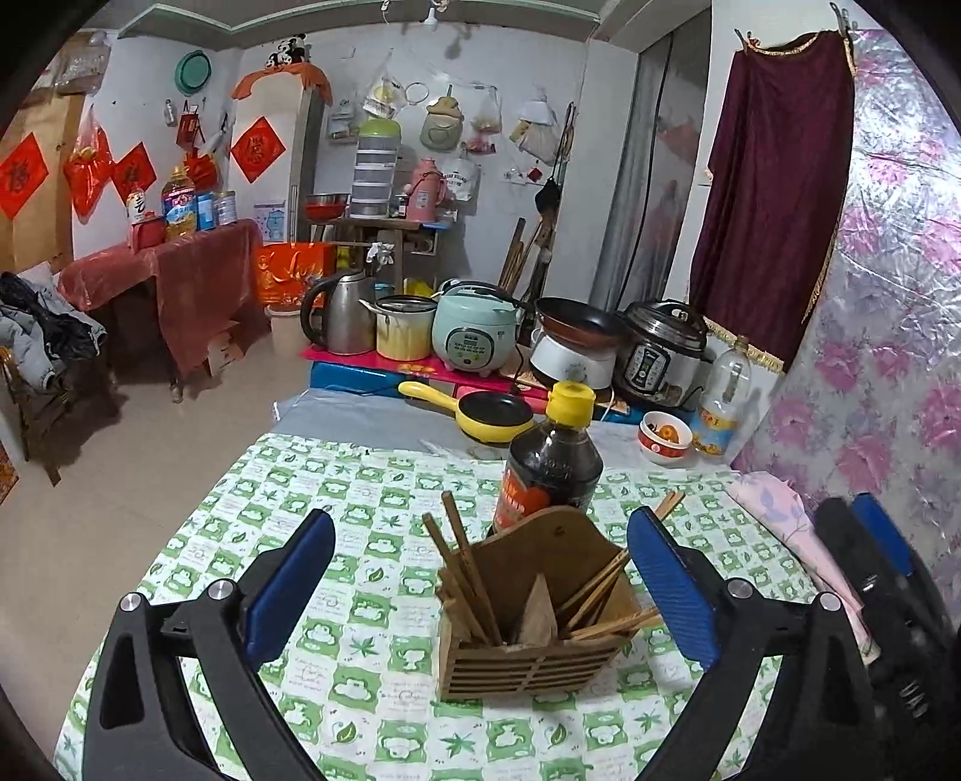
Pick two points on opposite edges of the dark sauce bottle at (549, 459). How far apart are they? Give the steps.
Actual span ≈ 7.2 cm
Edge pixels: (508, 450), (602, 471)
Apparent span = √((602 − 508)² + (471 − 450)²) = 96 px
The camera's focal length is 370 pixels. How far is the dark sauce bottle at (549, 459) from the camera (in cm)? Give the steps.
Distance from the camera = focal length × actual span / apparent span = 370 × 7.2 / 96 = 27.8 cm
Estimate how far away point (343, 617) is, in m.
0.31
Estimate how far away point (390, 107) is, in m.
1.65
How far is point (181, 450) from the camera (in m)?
1.08
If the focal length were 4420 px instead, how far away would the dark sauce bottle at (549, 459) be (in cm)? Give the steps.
Distance from the camera = focal length × actual span / apparent span = 4420 × 7.2 / 96 = 331.5 cm
